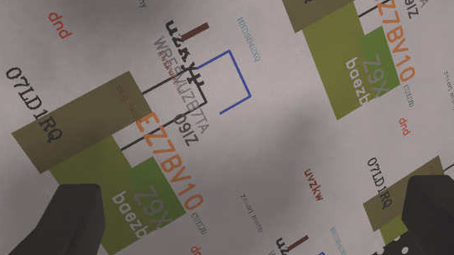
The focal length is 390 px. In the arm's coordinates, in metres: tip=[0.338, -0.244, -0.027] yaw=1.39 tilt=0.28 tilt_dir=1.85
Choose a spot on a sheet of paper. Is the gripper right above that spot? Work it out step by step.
Sheet of paper: pixel (205, 59)
Going straight down, the gripper lands at: (191, 113)
Error right in the image ≈ 0.005 m
Error up in the image ≈ 0.019 m
Image right, in the arm's axes = (cos(yaw), sin(yaw)) = (cos(1.39), sin(1.39)) = (0.180, 0.984)
Image up, in the arm's axes = (-sin(yaw), cos(yaw)) = (-0.984, 0.180)
Move = error right · image right + error up · image up = 0.005 · (0.180, 0.984) + 0.019 · (-0.984, 0.180) = (-0.018, 0.008) m
Goal = tip + move = (0.338, -0.244) + (-0.018, 0.008) = (0.320, -0.236) m
Length of the move = √((-0.018)² + 0.008²) = 0.01970 m
Lined up (within 0.02 m)? 0.01970 < 0.02, so yes
